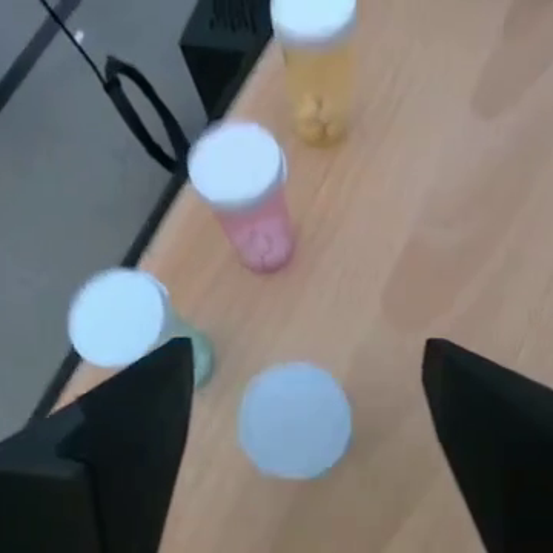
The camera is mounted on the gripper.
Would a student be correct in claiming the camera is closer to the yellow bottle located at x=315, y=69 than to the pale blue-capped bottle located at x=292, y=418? no
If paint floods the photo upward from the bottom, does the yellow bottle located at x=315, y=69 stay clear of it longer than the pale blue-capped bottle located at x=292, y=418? yes
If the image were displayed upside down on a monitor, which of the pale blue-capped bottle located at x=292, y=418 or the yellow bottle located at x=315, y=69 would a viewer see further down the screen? the yellow bottle
